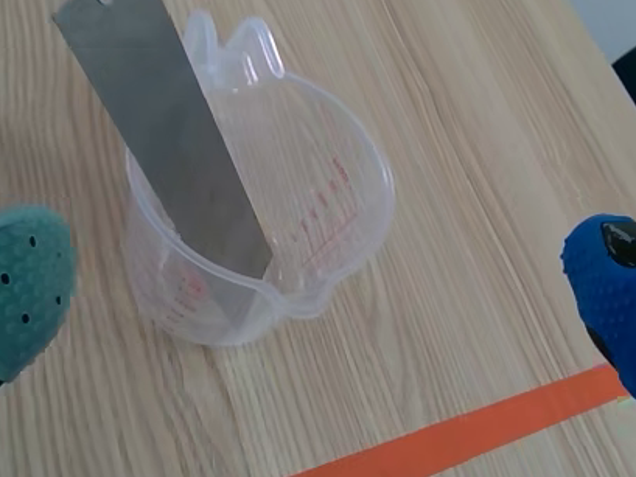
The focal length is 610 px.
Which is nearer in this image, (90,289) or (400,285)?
(90,289)

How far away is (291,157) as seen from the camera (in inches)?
10.40

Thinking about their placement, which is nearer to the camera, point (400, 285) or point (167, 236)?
point (167, 236)

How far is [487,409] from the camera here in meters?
0.302

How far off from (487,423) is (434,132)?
180 mm

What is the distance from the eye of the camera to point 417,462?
27.6cm

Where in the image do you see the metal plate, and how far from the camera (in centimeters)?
(168, 114), 20.6 centimeters

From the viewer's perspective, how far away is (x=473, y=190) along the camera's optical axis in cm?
37.1

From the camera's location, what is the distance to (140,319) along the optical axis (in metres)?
0.263

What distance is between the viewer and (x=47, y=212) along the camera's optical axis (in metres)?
0.107

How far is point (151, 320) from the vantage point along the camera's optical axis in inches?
10.24

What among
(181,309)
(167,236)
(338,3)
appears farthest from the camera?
(338,3)

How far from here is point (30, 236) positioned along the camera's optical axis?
10.2cm

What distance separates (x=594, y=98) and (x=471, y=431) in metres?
0.313

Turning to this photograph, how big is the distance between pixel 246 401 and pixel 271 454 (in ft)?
0.079

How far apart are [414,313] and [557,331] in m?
0.095

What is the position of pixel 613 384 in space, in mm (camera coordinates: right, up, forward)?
(171, -85, 339)

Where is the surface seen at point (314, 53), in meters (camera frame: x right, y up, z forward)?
(-0.002, 0.114, 0.374)
